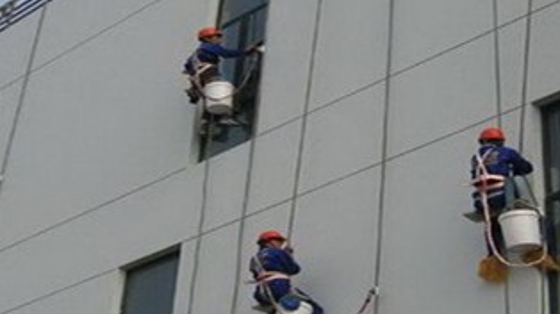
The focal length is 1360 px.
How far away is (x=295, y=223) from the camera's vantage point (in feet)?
40.6

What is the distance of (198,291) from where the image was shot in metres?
13.0

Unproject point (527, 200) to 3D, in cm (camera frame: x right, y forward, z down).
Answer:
(181, 997, 32)

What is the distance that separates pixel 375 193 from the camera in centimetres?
1171

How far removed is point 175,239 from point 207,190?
597mm

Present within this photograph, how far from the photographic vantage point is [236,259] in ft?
41.9

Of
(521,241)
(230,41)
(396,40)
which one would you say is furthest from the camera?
(230,41)

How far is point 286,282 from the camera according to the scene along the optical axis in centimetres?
1142

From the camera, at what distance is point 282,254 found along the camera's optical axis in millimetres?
11604

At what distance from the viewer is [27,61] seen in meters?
17.9

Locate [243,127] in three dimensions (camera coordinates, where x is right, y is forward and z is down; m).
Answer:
(-0.37, 13.90, -0.30)

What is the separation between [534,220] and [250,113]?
183 inches

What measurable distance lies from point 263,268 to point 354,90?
2.05 metres

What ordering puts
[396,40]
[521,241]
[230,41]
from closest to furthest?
[521,241]
[396,40]
[230,41]

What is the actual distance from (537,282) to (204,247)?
4.17m

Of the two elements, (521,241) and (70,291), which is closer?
(521,241)

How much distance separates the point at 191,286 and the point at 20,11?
731 cm

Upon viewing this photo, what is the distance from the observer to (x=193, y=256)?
523 inches

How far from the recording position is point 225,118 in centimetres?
1393

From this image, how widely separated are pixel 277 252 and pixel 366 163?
115 centimetres

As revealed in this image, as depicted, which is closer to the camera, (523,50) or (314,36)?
(523,50)

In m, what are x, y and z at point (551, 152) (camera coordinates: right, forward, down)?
(2.14, 10.66, -0.04)

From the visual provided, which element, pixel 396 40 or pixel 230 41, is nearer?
pixel 396 40
